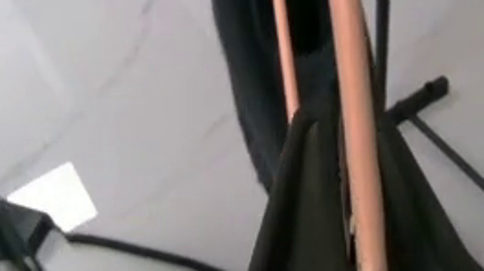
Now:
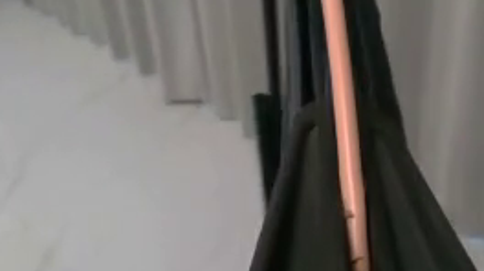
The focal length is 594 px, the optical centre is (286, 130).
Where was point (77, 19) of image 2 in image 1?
out of view
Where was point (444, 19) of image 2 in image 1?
out of view
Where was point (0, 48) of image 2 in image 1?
out of view
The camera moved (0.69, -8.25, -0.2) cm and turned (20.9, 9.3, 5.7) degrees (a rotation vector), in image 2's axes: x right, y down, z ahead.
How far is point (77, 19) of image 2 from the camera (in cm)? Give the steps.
Match in image 1: out of view, so can't triangulate
Depth ≈ 274.3 cm
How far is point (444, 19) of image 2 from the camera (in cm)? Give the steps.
Match in image 1: out of view, so can't triangulate
Depth ≈ 138.4 cm
